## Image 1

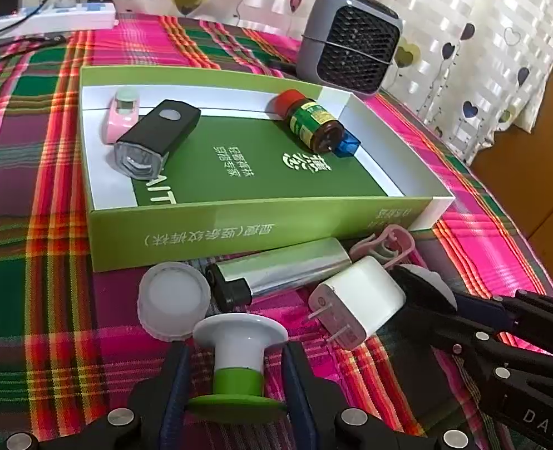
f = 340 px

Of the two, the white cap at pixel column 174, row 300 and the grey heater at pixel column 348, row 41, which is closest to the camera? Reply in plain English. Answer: Comparing how far the white cap at pixel column 174, row 300 and the grey heater at pixel column 348, row 41 are from the camera, the nearer is the white cap.
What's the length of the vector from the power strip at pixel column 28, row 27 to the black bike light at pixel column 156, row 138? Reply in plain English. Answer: The distance from the power strip at pixel column 28, row 27 to the black bike light at pixel column 156, row 138 is 13.1 inches.
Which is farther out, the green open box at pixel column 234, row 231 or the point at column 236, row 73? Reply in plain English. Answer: In terms of distance to the camera, between the green open box at pixel column 234, row 231 and the point at column 236, row 73 the larger belongs to the point at column 236, row 73.
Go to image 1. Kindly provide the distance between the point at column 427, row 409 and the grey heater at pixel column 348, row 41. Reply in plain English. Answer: Taking depth into account, the point at column 427, row 409 and the grey heater at pixel column 348, row 41 are 14.0 inches apart.
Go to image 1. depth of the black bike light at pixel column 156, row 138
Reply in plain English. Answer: From where the picture was taken, the black bike light at pixel column 156, row 138 is about 6.6 inches away.
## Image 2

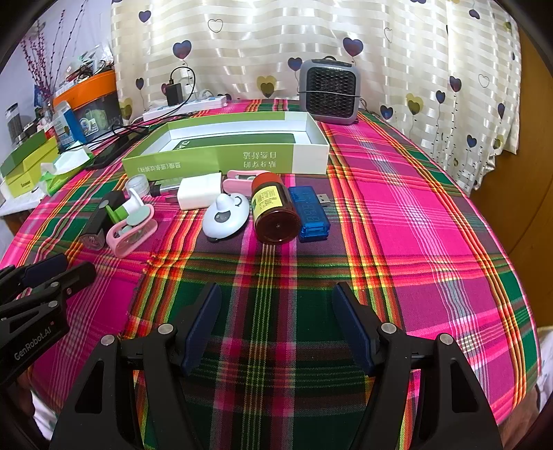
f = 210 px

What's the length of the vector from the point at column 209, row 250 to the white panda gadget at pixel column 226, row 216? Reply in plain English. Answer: The actual distance between the point at column 209, row 250 and the white panda gadget at pixel column 226, row 216 is close to 1.1 inches.
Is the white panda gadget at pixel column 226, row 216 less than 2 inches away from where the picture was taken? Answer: Nope.
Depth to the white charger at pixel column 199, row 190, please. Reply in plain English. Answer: Measured from the camera, the white charger at pixel column 199, row 190 is 6.7 inches away.
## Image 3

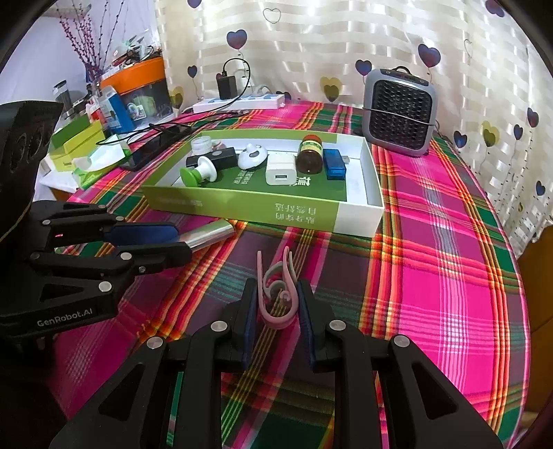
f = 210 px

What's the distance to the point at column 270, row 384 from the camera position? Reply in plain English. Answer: In camera coordinates, the point at column 270, row 384 has a depth of 4.1 inches.
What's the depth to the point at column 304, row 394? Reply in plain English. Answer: From where the picture was taken, the point at column 304, row 394 is about 3.9 inches away.
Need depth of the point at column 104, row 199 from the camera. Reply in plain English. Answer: Looking through the camera, the point at column 104, row 199 is about 10.1 inches away.
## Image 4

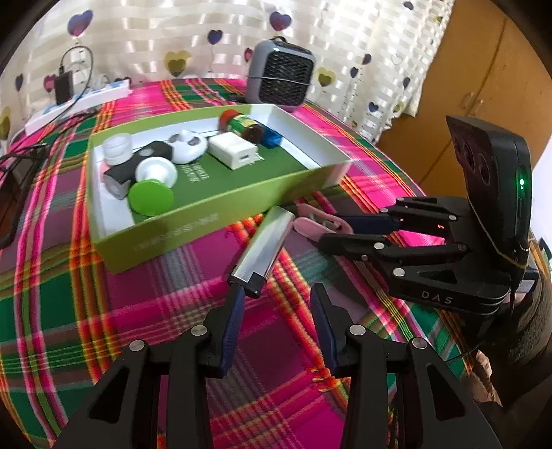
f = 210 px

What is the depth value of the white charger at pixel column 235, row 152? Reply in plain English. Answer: The z-distance from the camera to the white charger at pixel column 235, row 152 is 7.1 inches.
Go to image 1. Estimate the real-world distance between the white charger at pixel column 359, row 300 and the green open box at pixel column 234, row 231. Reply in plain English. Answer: Going straight from the white charger at pixel column 359, row 300 to the green open box at pixel column 234, row 231 covers 2.5 inches.
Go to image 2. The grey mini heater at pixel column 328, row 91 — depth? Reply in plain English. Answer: The distance between the camera and the grey mini heater at pixel column 328, row 91 comes out to 12.6 inches.
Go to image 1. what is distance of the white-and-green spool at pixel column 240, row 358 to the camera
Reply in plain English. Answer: The white-and-green spool at pixel column 240, row 358 has a depth from the camera of 4.1 inches.
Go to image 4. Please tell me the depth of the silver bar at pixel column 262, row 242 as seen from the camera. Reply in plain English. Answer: From the lens, the silver bar at pixel column 262, row 242 is about 5.6 inches away.
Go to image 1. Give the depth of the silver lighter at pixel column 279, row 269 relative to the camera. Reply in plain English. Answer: The silver lighter at pixel column 279, row 269 lies at roughly 6.1 inches from the camera.
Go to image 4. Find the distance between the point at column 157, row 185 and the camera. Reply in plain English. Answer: The depth of the point at column 157, row 185 is 4.7 inches.
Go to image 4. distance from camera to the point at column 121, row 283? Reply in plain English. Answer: The scene depth at the point at column 121, row 283 is 4.2 inches.
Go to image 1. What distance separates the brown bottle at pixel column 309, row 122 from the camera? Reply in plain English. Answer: The distance from the camera to the brown bottle at pixel column 309, row 122 is 9.7 inches.
